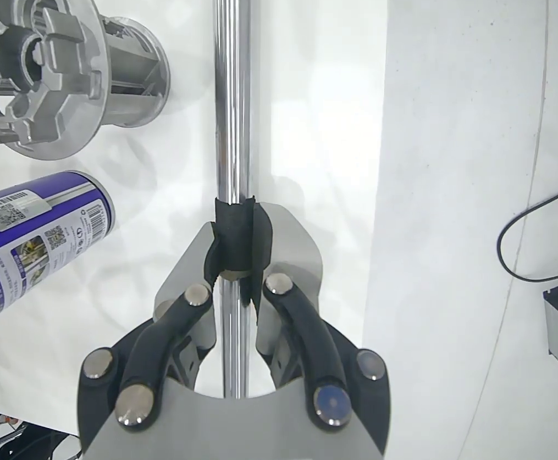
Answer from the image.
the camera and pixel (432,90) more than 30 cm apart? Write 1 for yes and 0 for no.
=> 1
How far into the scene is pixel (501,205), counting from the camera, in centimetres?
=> 64.6 cm
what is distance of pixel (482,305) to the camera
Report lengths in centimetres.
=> 77.0 cm
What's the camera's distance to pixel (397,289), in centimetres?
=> 77.7 cm
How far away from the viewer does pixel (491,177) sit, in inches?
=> 24.4 in
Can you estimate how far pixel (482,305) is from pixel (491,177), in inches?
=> 14.2 in
